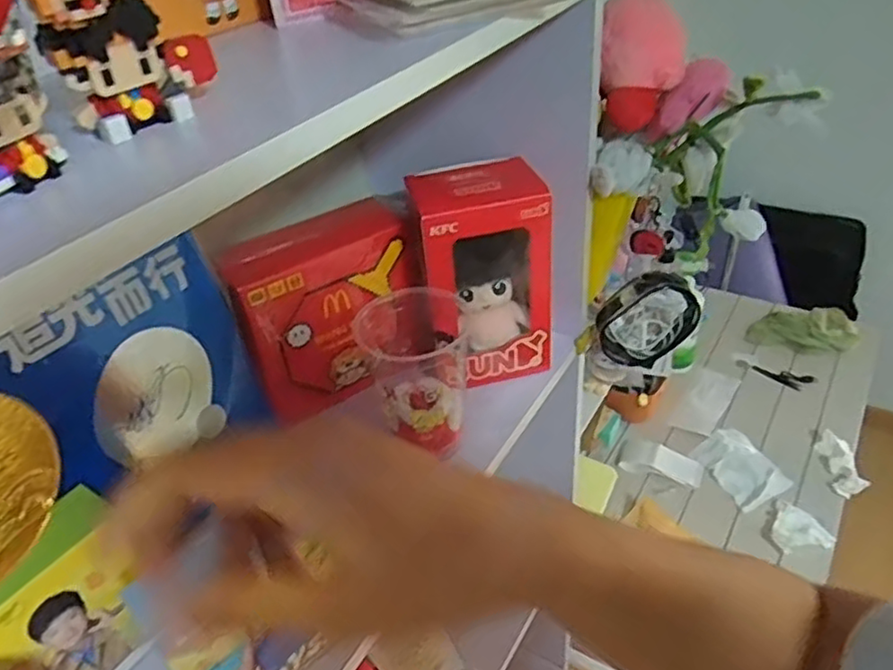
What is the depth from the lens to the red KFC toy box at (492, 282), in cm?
58.3
